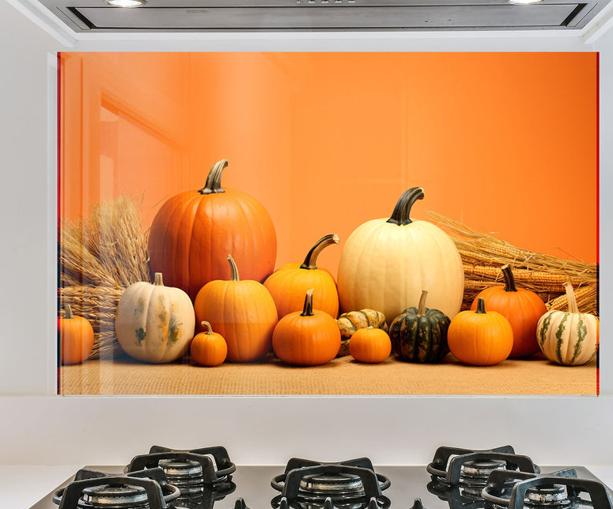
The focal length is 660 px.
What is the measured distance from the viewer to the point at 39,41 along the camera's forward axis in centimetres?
132

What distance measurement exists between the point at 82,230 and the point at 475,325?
0.80 meters

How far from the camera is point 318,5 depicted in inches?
42.0

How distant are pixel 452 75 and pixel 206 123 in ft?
1.62

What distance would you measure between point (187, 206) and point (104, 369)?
0.36m

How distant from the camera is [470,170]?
132 cm

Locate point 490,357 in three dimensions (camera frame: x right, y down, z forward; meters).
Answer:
(0.36, 0.20, 1.29)

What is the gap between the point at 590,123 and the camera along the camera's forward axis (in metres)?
1.31

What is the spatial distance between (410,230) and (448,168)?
0.15m

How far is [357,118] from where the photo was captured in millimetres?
1319

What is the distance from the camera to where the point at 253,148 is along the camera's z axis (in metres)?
1.32

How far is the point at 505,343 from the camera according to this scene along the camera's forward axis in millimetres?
1294

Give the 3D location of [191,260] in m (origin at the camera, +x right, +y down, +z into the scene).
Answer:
(-0.23, 0.01, 1.31)

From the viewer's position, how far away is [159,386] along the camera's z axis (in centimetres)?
129

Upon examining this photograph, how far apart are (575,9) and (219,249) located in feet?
2.49

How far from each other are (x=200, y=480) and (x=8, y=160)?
73 centimetres

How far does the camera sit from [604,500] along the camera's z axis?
94 cm

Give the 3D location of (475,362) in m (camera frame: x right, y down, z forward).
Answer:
(0.33, 0.21, 1.29)
